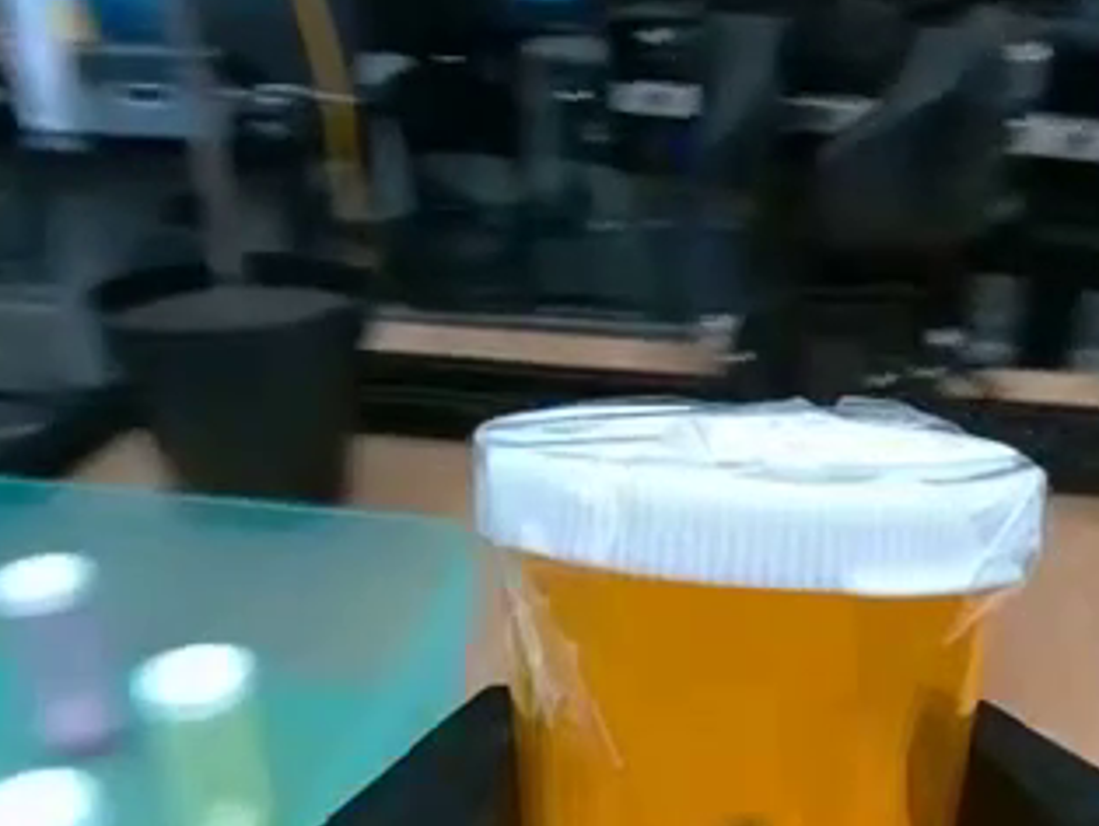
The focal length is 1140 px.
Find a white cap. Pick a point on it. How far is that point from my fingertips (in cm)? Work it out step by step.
Where the fingertips would meet: pixel (749, 755), depth ≈ 11.0 cm
White cap: pixel (785, 495), depth ≈ 8.1 cm
Ahead = object depth - fingertip depth = 8.1 - 11.0 = -2.9 cm
Right of the fingertips ≈ 0.0 cm
Down from the fingertips ≈ -2.3 cm
Straight-line distance = sqrt(ahead^2 + right^2 + down^2) = sqrt((-2.9)^2 + 0.0^2 + (-2.3)^2) = 3.7 cm
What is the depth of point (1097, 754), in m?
0.385
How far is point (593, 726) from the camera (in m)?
0.088
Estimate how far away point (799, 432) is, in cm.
9.7
